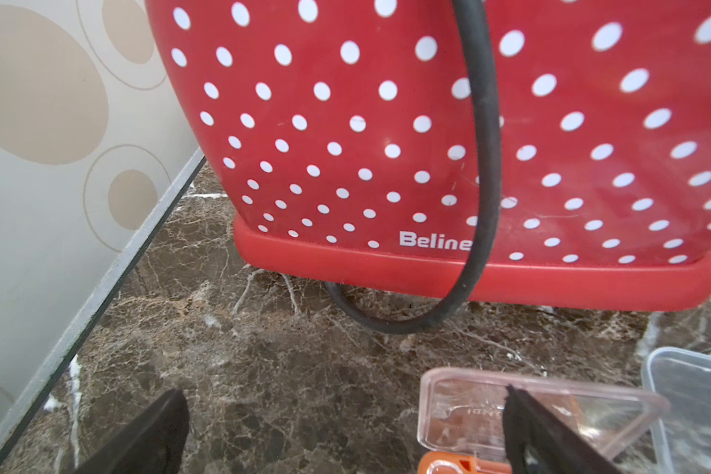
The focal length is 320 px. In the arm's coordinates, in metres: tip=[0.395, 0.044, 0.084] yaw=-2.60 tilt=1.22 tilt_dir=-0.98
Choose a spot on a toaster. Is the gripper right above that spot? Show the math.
Toaster: at (337, 92)
Spot straight below the gripper: (366, 457)
Error right in the image ~ 0.005 m (as if seen from straight overhead; perspective puts the point's pixel left of the landing spot)
Error up in the image ~ 0.080 m
Image right, in the arm's axes = (cos(yaw), sin(yaw)) = (cos(-2.60), sin(-2.60)) = (-0.857, -0.516)
Image up, in the arm's axes = (-sin(yaw), cos(yaw)) = (0.516, -0.857)
Move = error right * image right + error up * image up = 0.005 * (-0.857, -0.516) + 0.080 * (0.516, -0.857) = (0.037, -0.071) m
Goal = tip + move = (0.395, 0.044) + (0.037, -0.071) = (0.432, -0.027) m
Length of the move = sqrt(0.037**2 + (-0.071)**2) = 0.080 m
Lined up (within 0.02 m)? 0.080 >= 0.02, so no
